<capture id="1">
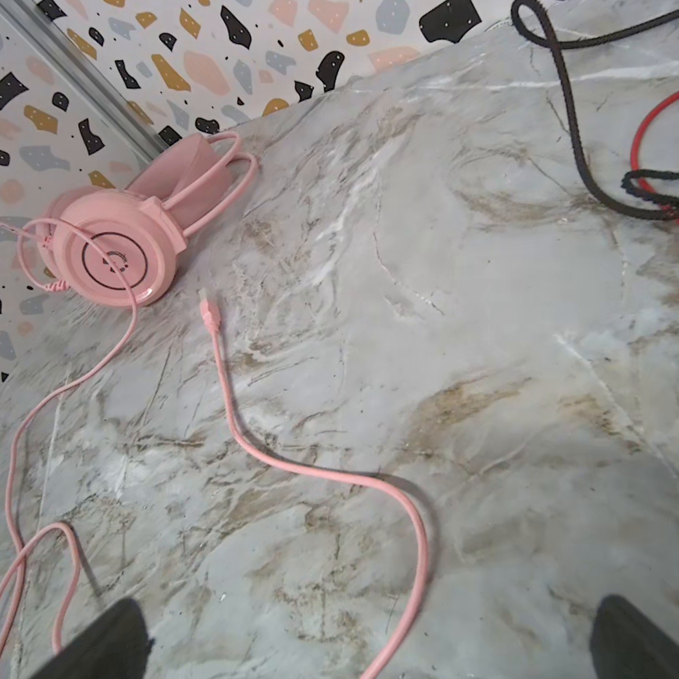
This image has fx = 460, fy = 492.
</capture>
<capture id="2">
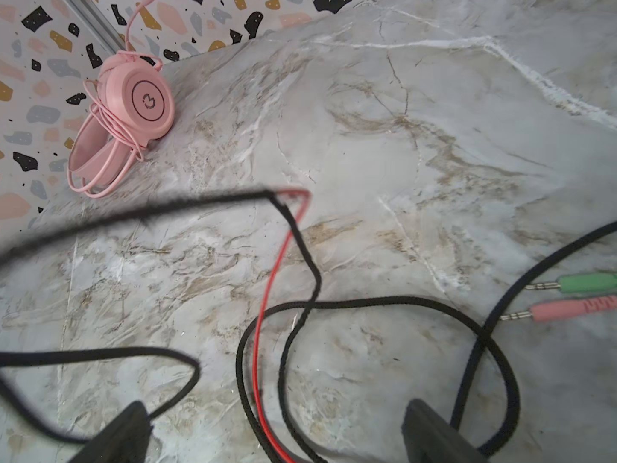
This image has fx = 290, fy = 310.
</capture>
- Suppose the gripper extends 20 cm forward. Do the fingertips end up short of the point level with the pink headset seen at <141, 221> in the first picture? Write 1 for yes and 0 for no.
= 1
